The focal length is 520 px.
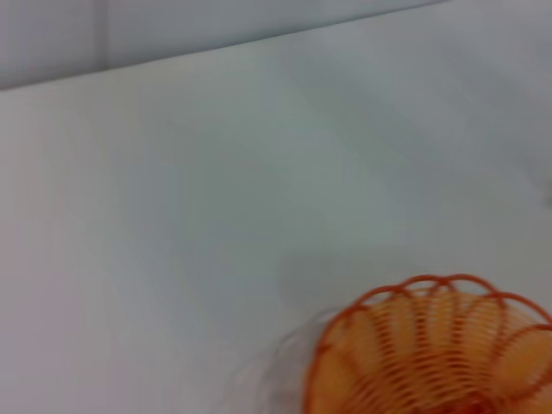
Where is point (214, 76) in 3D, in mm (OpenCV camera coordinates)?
(-46, -109, 430)

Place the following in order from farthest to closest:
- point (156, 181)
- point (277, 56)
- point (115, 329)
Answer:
point (277, 56) > point (156, 181) > point (115, 329)

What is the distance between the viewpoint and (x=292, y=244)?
34.6 cm

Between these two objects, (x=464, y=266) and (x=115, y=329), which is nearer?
(x=115, y=329)

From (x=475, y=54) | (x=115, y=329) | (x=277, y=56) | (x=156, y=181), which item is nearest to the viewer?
(x=115, y=329)

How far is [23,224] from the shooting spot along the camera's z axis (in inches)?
11.81

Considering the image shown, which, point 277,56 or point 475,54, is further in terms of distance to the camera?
point 475,54

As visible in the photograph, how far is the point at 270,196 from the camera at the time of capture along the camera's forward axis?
0.37 m

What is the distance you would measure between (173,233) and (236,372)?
3.69 inches

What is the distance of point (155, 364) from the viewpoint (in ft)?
0.90

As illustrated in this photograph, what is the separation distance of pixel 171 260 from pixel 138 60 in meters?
0.20

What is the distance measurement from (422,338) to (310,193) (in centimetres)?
12.3

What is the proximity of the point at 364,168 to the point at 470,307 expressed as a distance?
0.13m

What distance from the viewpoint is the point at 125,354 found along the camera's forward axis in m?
0.27

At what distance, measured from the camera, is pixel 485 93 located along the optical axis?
536mm

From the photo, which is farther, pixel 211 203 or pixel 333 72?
pixel 333 72

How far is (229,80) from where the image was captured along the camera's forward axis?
1.421 feet

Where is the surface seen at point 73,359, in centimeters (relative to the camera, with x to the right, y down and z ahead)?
(-9.7, 7.5, 26.3)

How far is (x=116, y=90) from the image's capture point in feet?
1.28

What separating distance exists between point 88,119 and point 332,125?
190 millimetres

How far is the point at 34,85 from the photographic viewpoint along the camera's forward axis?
1.241 feet

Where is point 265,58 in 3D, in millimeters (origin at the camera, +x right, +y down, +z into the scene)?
(-4, -134, 466)

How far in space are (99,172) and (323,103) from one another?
202 mm
